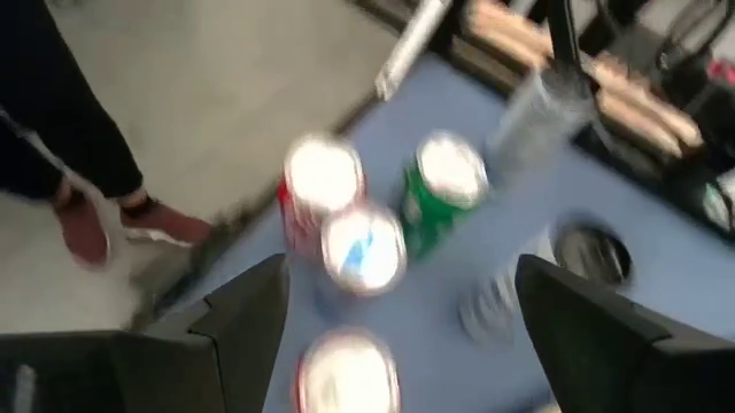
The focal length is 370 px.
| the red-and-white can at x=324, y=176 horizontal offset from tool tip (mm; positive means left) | +43 |
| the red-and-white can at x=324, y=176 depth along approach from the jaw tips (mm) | 150 |
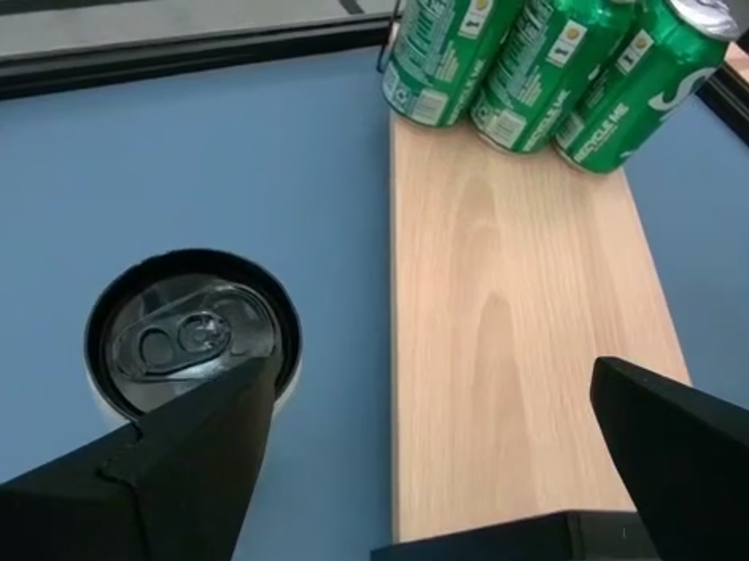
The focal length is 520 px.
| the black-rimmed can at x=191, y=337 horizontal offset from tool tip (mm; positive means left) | +61 |
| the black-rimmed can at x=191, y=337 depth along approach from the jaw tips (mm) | 26 |
